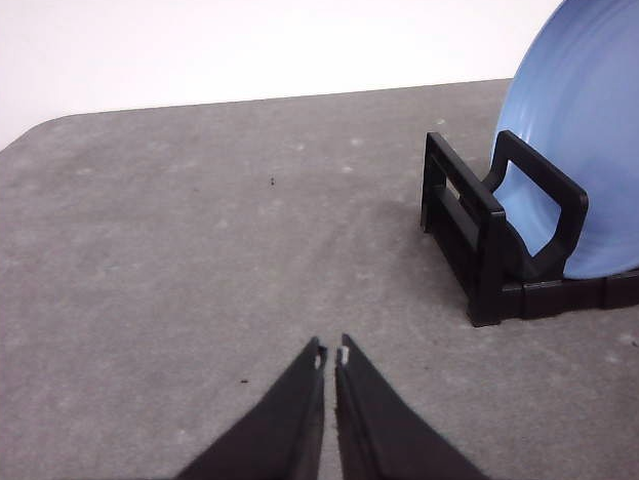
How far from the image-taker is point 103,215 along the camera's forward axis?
17.19 inches

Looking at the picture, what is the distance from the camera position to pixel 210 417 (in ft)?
0.799

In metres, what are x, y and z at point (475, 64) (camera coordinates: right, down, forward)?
(0.233, -0.263, 0.692)

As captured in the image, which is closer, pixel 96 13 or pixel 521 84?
pixel 521 84

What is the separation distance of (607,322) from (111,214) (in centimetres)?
40.5

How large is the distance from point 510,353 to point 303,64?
544 millimetres

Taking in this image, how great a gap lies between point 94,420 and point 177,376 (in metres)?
0.045

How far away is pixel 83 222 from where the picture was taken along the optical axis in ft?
1.410

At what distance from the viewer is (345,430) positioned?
96 millimetres

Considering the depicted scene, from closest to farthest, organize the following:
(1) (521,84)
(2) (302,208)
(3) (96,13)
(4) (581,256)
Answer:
(4) (581,256)
(1) (521,84)
(2) (302,208)
(3) (96,13)

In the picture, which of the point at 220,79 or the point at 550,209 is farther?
the point at 220,79

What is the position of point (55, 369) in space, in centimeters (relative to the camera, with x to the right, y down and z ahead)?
(-15.6, 7.7, 28.1)

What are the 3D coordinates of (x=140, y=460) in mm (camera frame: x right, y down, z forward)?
(-86, 106, 227)

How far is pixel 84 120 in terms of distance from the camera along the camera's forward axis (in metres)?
0.683

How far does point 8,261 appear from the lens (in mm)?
385

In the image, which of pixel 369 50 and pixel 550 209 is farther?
pixel 369 50

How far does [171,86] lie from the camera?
2.270 feet

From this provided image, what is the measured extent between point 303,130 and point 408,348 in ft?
1.238

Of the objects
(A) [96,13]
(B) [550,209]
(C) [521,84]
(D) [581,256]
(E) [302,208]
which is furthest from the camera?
(A) [96,13]

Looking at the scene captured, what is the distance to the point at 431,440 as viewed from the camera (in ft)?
0.252

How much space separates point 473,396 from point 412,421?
0.177 m

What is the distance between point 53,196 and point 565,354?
18.67 inches

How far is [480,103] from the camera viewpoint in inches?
24.16
